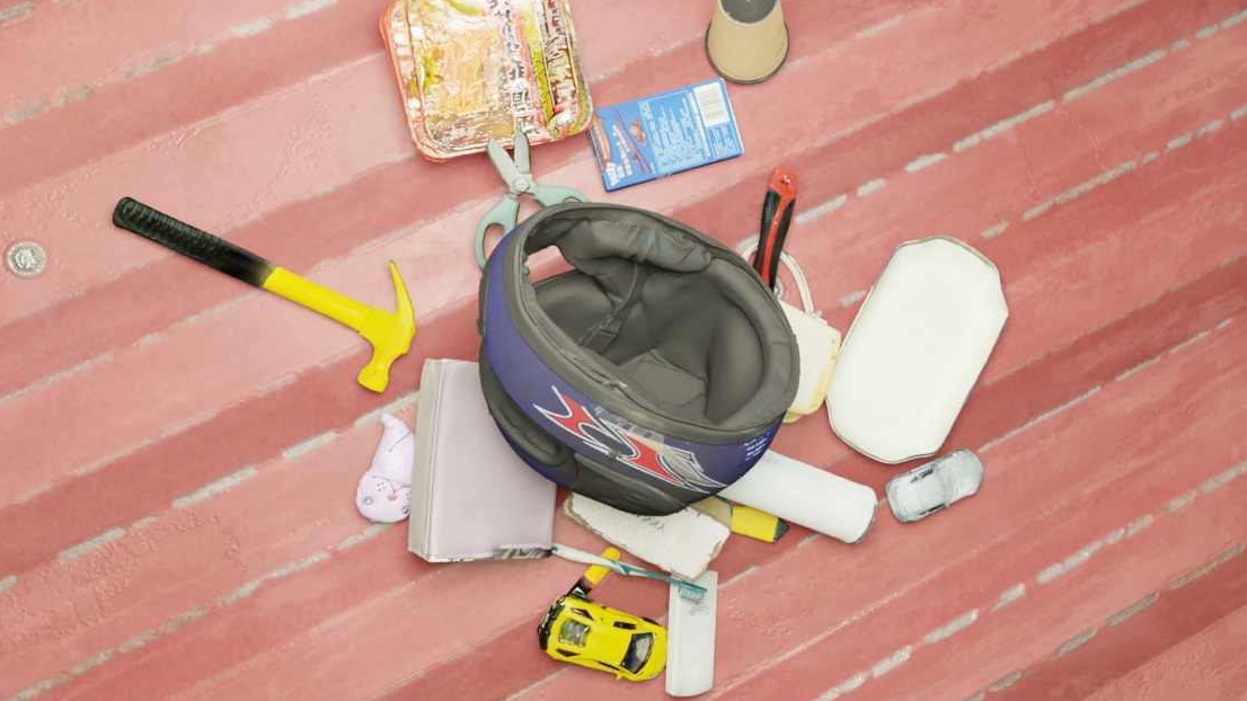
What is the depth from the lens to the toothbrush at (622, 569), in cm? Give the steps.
Edge pixels: (553, 546), (704, 595)
Physical size across the line of sight ≈ 16.9 cm
Size in the image = √((704 - 553)² + (595 - 546)²) = 159 px
Focal length ≈ 1030 px
Depth = focal length · physical size / size in the image = 1030 · 16.9 / 159 = 109.5 cm
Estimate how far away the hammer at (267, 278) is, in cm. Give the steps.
Edge pixels: (122, 198), (389, 371)
Physical size across the line of sight ≈ 31.8 cm
Size in the image = √((389 - 122)² + (371 - 198)²) = 318 px
Depth = focal length · physical size / size in the image = 1030 · 31.8 / 318 = 103.0 cm
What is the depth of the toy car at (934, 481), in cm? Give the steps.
Edge pixels: (889, 505), (982, 465)
Physical size across the line of sight ≈ 11.6 cm
Size in the image = √((982 - 889)² + (505 - 465)²) = 101 px
Depth = focal length · physical size / size in the image = 1030 · 11.6 / 101 = 118.3 cm
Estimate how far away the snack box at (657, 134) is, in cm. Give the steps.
Edge pixels: (594, 154), (735, 115)
Physical size across the line of sight ≈ 15.6 cm
Size in the image = √((735 - 594)² + (154 - 115)²) = 146 px
Depth = focal length · physical size / size in the image = 1030 · 15.6 / 146 = 110.1 cm
